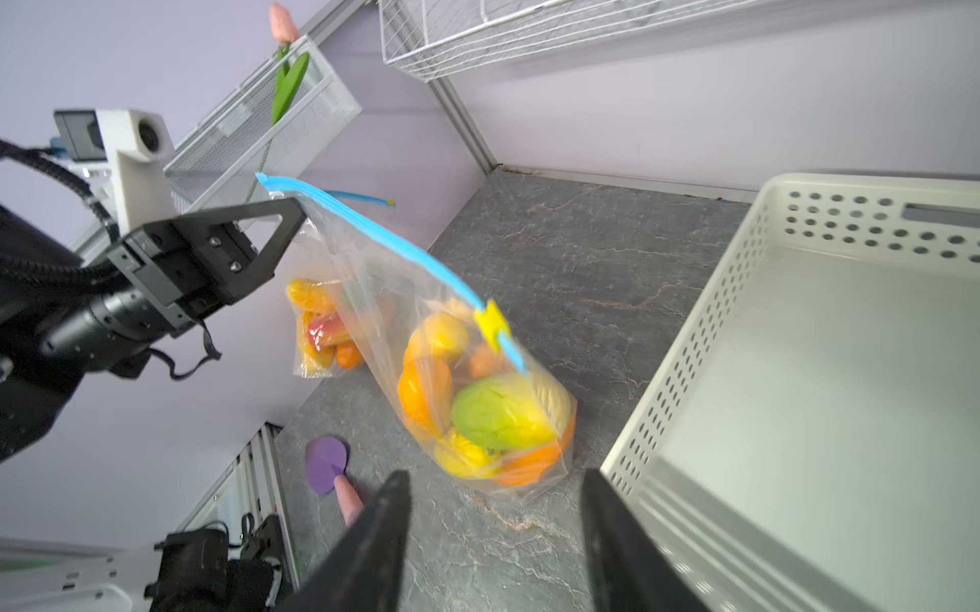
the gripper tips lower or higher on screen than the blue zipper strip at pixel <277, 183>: lower
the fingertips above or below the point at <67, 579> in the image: above
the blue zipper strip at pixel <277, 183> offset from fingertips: left 15 cm, then up 5 cm, then forward 19 cm
